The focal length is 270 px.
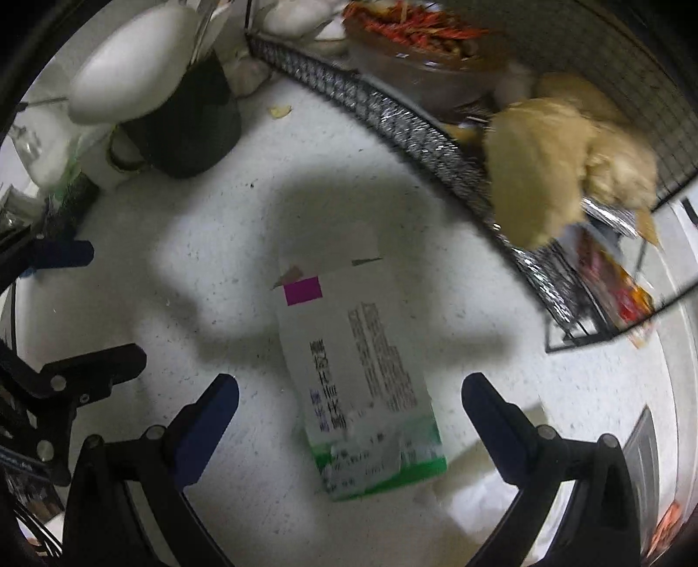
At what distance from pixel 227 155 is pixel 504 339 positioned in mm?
187

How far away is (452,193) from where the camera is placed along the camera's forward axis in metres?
0.124

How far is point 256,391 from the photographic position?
103mm

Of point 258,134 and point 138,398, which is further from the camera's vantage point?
point 258,134

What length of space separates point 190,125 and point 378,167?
0.111 metres

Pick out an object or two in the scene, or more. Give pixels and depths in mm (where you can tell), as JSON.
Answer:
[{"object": "flattened white carton", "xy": [358, 374]}, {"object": "black wire basket", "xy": [392, 117]}, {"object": "speckled white counter", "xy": [209, 261], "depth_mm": 119}]

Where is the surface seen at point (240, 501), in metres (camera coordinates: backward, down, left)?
(-0.091, 0.099, 0.054)

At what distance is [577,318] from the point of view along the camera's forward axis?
10.4 centimetres

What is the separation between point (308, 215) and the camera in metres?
0.123

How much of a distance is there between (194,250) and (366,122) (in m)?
0.125

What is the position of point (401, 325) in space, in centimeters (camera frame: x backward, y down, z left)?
(-10.9, 1.2, -2.1)

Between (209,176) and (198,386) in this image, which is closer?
(198,386)

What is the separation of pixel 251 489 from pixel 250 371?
2.30 inches

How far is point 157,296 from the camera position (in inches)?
4.54

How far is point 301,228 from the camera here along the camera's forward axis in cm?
12.1

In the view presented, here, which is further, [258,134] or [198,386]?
[258,134]

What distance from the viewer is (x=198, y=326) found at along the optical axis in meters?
0.111

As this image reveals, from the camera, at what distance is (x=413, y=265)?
11.5 centimetres
